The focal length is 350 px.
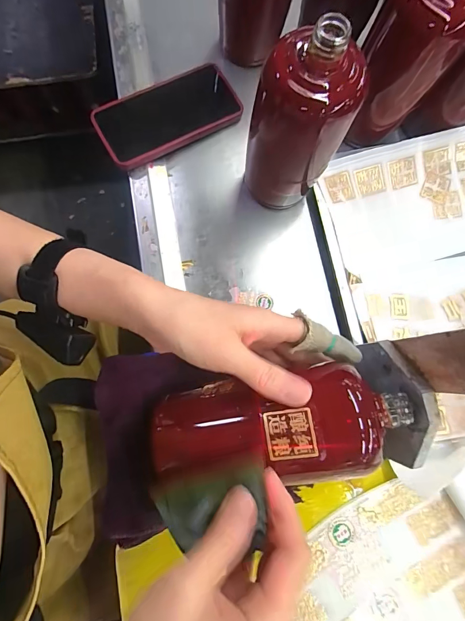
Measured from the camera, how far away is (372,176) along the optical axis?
406 millimetres

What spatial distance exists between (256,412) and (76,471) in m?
0.232

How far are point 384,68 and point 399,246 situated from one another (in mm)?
185

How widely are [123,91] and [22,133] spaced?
834mm

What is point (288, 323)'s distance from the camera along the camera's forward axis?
26.8 centimetres

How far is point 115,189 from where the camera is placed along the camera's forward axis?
3.724ft

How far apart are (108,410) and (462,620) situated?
1.217 ft

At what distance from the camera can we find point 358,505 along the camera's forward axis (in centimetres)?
35.4

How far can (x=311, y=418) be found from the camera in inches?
9.53

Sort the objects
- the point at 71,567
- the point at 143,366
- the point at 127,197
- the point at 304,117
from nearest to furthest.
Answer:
the point at 304,117, the point at 143,366, the point at 71,567, the point at 127,197

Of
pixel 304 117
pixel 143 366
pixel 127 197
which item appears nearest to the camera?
pixel 304 117

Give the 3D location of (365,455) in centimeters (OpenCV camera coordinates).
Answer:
(9.2, 9.9, 25.2)

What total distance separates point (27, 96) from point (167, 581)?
120.9 cm

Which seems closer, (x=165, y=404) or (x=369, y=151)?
(x=165, y=404)

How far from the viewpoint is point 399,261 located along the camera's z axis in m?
0.403

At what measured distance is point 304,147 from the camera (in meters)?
0.318

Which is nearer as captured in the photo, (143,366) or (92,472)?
(143,366)

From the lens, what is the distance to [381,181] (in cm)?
40.7

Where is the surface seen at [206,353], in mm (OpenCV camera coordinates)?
(-18, 28, 238)

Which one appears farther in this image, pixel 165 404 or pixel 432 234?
pixel 432 234

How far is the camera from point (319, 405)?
259 mm

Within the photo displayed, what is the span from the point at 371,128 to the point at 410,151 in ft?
0.171

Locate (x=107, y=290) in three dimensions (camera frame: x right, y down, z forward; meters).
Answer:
(-0.090, -0.015, 0.250)
